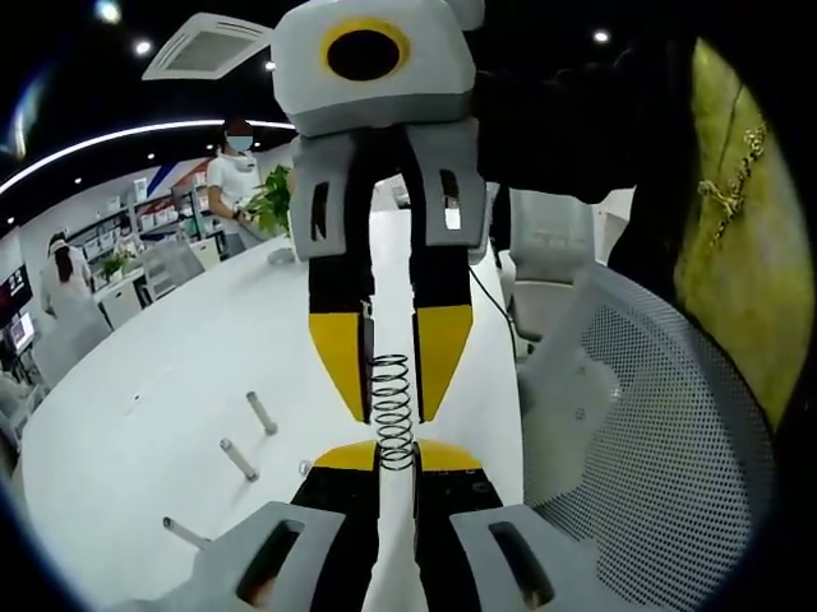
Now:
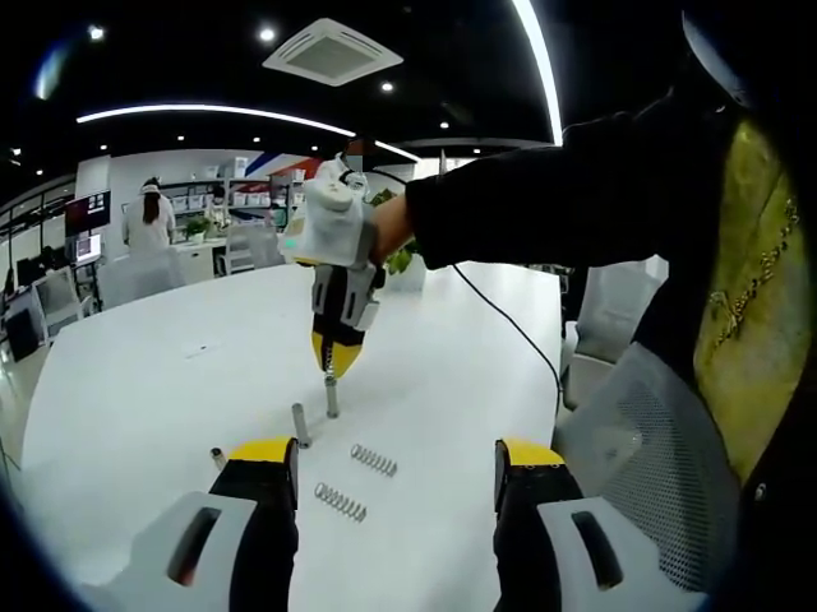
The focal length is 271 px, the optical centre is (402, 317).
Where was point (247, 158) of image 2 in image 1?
[145, 178]
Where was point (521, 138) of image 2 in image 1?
hidden
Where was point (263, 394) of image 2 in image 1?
[200, 430]
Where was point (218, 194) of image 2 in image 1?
[125, 224]
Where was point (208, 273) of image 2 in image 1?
[135, 308]
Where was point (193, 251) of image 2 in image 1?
[116, 292]
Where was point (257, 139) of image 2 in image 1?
[151, 155]
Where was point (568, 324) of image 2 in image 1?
[501, 253]
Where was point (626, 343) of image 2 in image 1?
[569, 262]
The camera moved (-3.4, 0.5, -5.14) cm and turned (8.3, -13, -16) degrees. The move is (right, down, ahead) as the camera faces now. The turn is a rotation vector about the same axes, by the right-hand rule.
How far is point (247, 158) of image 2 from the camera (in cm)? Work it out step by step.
Same point in image 1: (145, 178)
Lens distortion: too large to triangulate
Depth by eye ≈ 400.4 cm
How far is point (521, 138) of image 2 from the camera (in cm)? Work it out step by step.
Same point in image 1: hidden, so can't triangulate
Depth by eye ≈ 345.3 cm
